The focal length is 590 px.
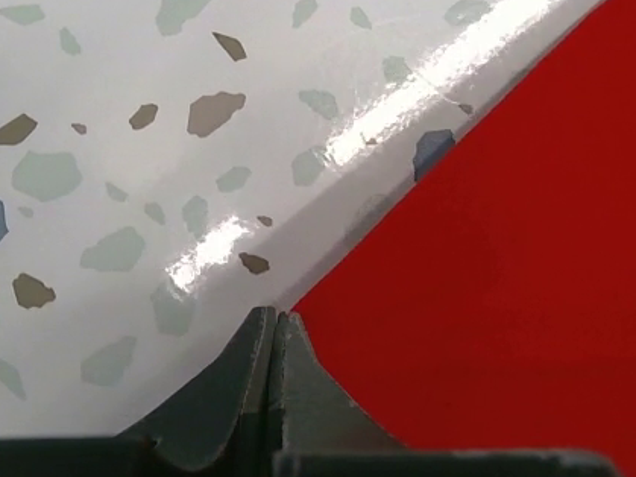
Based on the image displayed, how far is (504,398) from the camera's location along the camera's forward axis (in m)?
0.191

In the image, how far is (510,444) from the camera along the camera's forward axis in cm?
19.1

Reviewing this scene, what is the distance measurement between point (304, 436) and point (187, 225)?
127 millimetres

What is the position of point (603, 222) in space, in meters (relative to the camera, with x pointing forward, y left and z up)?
(0.191, -0.092, 0.005)

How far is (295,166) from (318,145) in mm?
10

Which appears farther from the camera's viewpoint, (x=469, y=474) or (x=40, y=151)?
(x=40, y=151)

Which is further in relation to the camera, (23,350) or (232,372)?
(23,350)

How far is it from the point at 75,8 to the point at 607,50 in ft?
0.570

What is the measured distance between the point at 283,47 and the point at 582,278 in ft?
0.400

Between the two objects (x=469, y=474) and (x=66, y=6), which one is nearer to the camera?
(x=469, y=474)

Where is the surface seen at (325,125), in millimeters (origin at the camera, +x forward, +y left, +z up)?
(193, -2, 37)

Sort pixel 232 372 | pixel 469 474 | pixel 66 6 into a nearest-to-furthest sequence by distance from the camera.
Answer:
1. pixel 469 474
2. pixel 232 372
3. pixel 66 6

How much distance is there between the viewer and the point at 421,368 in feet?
0.624

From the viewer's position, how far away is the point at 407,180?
0.639 ft

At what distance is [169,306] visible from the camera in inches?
7.57

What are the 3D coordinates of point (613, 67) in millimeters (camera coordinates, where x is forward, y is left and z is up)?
(192, -96, 56)

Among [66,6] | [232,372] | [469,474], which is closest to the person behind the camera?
[469,474]

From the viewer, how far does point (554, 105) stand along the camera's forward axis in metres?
0.192

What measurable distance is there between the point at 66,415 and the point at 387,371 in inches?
4.15

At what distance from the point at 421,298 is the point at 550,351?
45mm

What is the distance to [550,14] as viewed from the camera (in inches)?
7.69

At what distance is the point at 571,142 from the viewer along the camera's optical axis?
191 millimetres

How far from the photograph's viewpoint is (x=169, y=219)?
191mm
